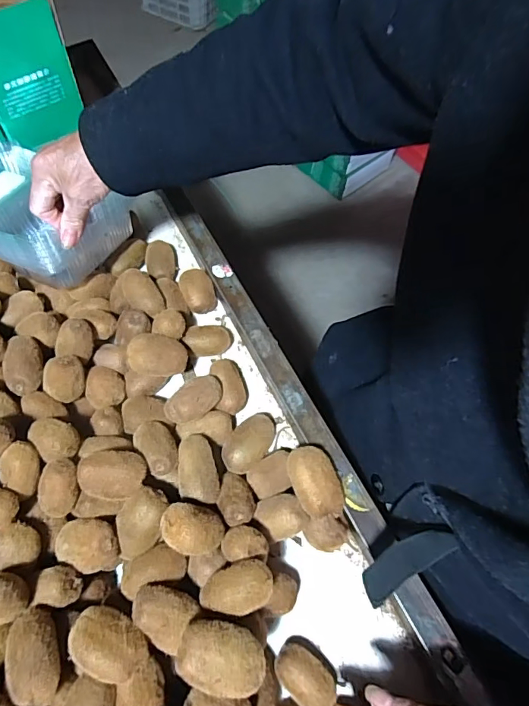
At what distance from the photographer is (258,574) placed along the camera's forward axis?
37.7 cm

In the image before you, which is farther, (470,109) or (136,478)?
(136,478)

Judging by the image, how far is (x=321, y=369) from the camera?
2.248ft

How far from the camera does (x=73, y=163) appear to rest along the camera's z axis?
41.0 cm

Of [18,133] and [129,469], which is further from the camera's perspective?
[18,133]

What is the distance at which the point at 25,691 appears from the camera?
309 millimetres

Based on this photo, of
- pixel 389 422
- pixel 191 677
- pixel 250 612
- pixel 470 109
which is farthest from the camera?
pixel 389 422

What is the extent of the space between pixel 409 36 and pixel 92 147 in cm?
28.4

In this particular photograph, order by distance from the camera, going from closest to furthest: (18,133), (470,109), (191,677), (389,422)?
(470,109)
(191,677)
(389,422)
(18,133)

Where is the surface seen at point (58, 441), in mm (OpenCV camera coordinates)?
(-204, 86, 410)

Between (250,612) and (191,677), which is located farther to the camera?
(250,612)

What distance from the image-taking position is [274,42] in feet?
1.14

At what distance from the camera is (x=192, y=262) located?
2.042 ft

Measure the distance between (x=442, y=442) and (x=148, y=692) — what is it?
0.954 feet

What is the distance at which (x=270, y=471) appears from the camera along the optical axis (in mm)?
474

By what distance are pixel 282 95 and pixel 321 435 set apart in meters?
0.33

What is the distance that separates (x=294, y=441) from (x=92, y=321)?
0.895 feet

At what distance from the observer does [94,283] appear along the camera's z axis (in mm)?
548

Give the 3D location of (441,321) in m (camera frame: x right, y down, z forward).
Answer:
(0.091, -0.018, 0.260)

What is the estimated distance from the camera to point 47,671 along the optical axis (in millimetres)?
319

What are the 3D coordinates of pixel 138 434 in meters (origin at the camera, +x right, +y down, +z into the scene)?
(-0.133, 0.083, 0.446)

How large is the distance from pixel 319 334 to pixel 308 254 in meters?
0.29

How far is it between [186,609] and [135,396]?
22.8cm
